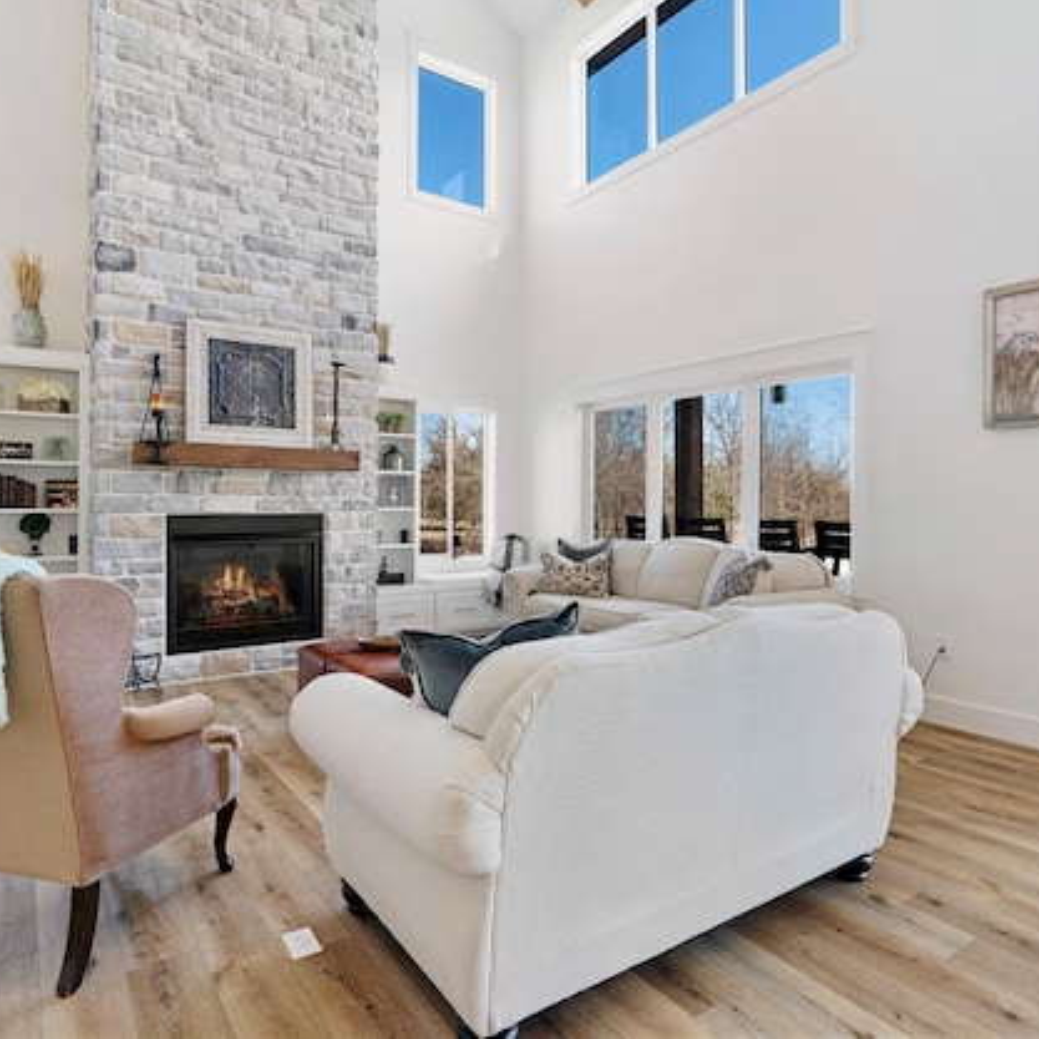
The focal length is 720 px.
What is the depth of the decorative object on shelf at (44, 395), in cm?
483.2
